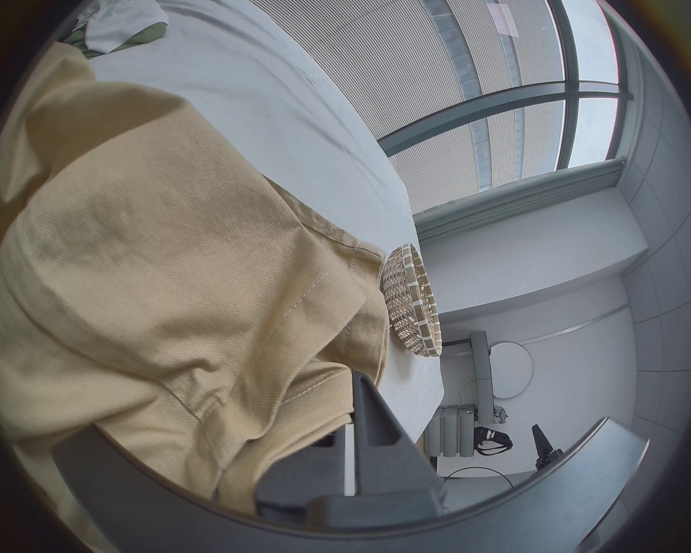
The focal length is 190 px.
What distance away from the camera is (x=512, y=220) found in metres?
1.402

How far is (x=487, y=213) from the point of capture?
1413 mm

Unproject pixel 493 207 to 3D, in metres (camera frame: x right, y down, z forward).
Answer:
(1.338, -0.622, 1.342)

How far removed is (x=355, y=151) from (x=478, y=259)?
1.619 m

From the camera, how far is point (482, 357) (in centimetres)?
157.3

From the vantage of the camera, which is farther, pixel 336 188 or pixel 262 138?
pixel 336 188

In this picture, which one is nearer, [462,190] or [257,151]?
[257,151]

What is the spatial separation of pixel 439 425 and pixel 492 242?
196.4cm

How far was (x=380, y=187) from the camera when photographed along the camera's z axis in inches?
25.12

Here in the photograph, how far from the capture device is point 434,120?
0.897 metres

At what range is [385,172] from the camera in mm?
831

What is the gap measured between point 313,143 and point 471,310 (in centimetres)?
188.9

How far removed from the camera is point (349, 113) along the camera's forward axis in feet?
2.086

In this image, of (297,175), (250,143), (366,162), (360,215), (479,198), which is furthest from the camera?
(479,198)

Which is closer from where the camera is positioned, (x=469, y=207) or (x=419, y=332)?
(x=419, y=332)

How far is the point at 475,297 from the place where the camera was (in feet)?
4.878

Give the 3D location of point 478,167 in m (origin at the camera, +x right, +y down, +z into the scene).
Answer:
(1.040, -0.849, 1.122)

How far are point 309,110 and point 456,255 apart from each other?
1795 mm

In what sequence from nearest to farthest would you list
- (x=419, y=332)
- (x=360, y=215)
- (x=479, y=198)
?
(x=419, y=332) < (x=360, y=215) < (x=479, y=198)

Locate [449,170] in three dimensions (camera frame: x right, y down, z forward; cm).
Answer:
(80.0, -81.3, 118.9)

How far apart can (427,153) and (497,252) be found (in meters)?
1.125

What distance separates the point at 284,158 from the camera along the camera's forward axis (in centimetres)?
23.9

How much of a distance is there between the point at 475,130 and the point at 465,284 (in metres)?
1.281
